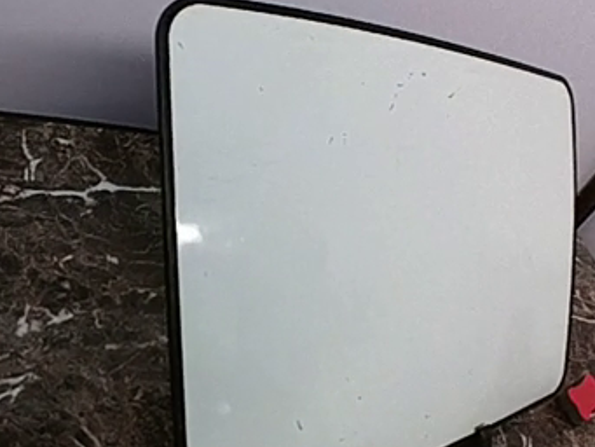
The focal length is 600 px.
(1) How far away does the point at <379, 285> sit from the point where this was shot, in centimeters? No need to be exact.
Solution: 37 centimeters
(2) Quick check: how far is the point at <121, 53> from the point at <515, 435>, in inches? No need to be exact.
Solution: 20 inches
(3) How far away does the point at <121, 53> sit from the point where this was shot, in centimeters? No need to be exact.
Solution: 55 centimeters
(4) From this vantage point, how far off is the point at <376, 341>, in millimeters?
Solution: 370 millimeters
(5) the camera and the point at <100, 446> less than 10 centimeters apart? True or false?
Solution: false
